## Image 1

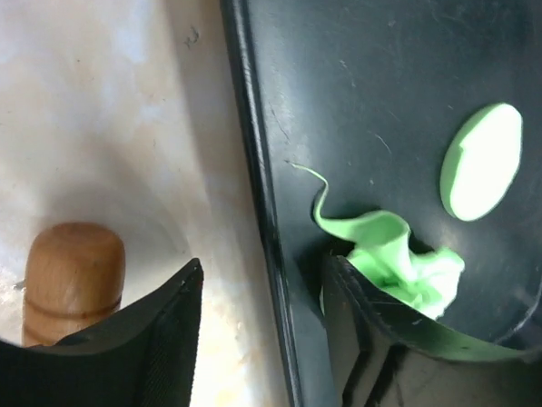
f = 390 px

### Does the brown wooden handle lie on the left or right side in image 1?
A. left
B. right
A. left

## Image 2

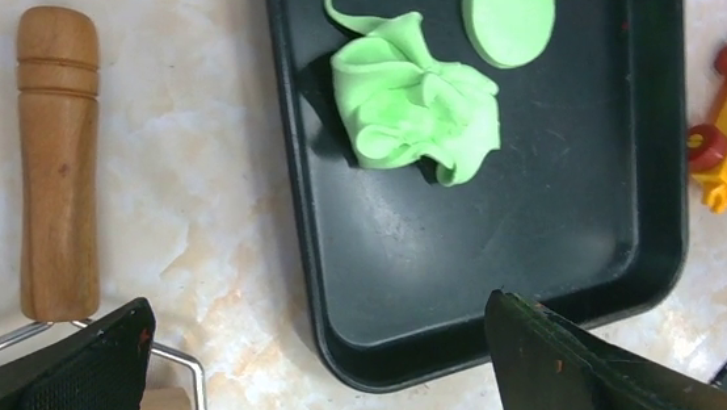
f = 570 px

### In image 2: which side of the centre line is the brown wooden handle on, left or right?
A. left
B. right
A. left

